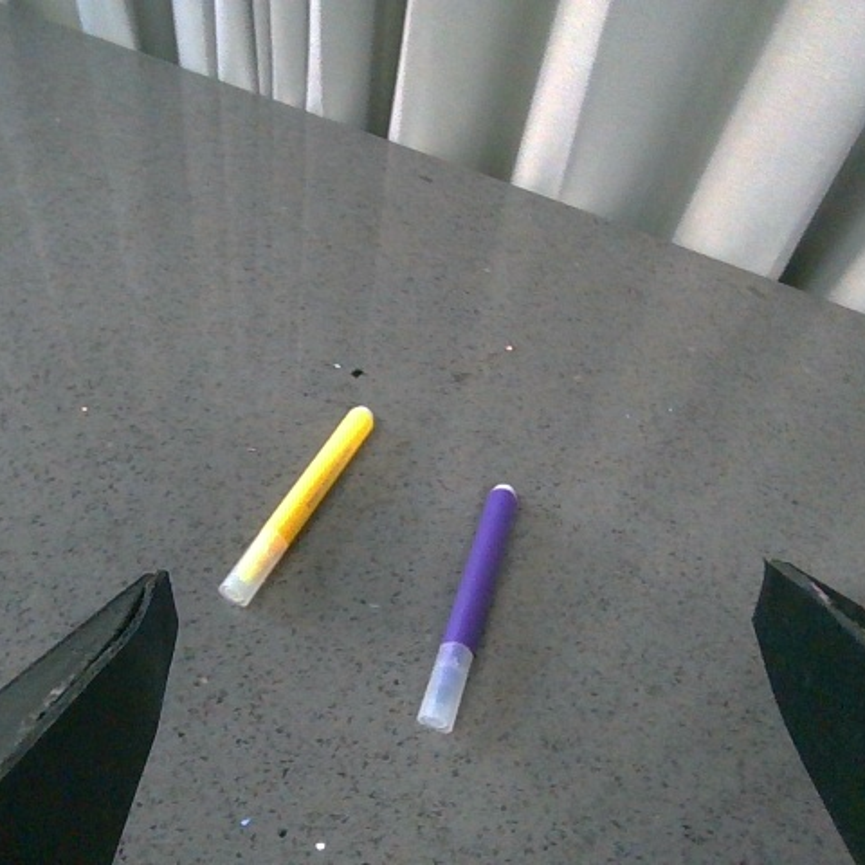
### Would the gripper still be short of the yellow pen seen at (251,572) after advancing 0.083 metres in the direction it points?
Yep.

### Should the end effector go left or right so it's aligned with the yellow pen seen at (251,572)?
left

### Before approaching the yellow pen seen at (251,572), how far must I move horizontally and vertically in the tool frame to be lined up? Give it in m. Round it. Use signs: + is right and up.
(-0.07, -0.15)

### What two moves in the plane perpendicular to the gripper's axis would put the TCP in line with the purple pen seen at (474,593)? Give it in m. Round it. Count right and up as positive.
(0.03, -0.16)

